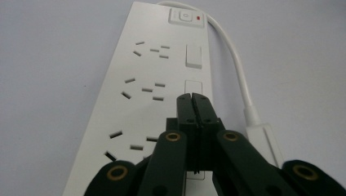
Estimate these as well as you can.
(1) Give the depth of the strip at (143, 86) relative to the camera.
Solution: Approximately 0.133 m.
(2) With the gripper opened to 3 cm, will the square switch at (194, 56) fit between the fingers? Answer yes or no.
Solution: yes
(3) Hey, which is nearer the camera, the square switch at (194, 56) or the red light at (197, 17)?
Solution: The nearer one is the square switch.
